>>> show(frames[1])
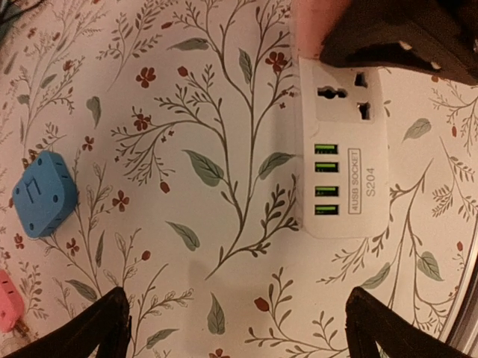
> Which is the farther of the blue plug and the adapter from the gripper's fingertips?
blue plug
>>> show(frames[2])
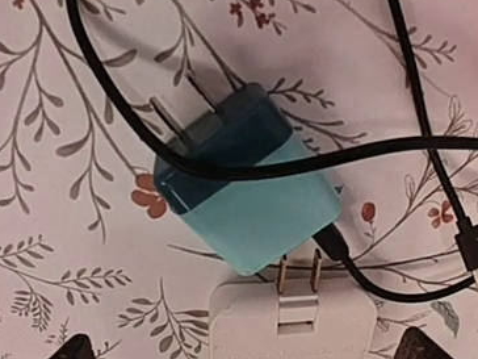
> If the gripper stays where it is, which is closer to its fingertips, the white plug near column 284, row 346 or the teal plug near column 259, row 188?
teal plug
